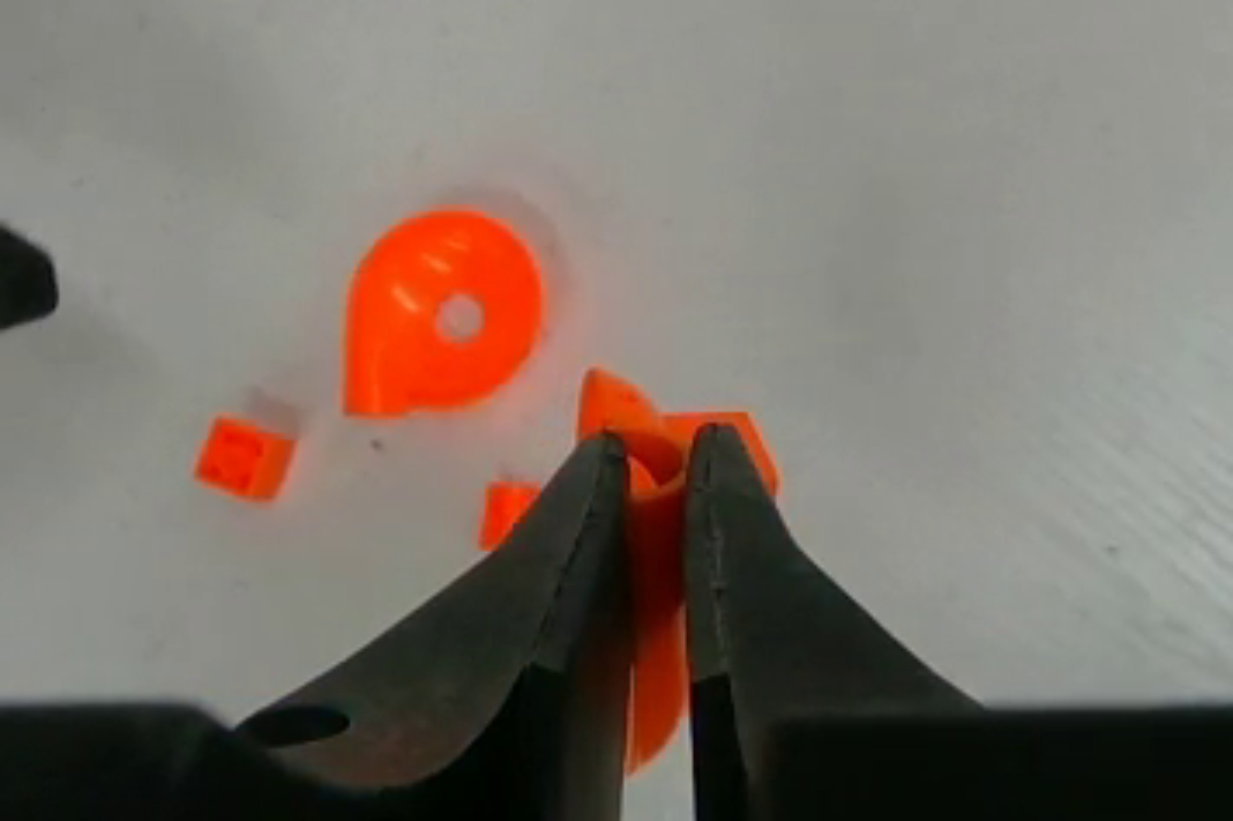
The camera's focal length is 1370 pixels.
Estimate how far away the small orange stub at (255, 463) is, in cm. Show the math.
Real span ≈ 1.9 cm
Endpoints: (207, 445), (285, 474)
Apparent span = sqrt((285 - 207)^2 + (474 - 445)^2) = 83 px
Depth = focal length * real span / apparent span = 1370 * 1.9 / 83 = 31.4 cm
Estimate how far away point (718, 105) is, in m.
0.34
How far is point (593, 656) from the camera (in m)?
0.09
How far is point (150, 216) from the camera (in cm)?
35.3
